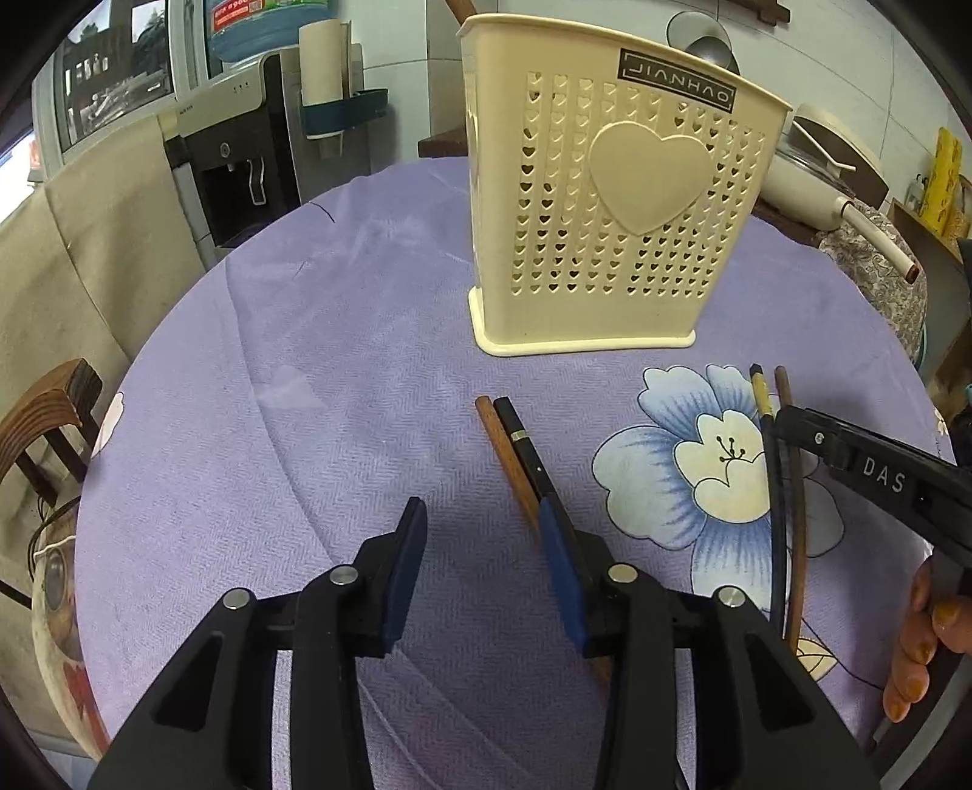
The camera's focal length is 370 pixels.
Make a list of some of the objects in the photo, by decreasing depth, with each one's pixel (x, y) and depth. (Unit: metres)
- brown wooden chopstick: [510, 464]; 0.141 m
- black chopstick: [542, 486]; 0.136 m
- black chopstick: [777, 510]; 0.128 m
- cream plastic basket: [615, 177]; 0.115 m

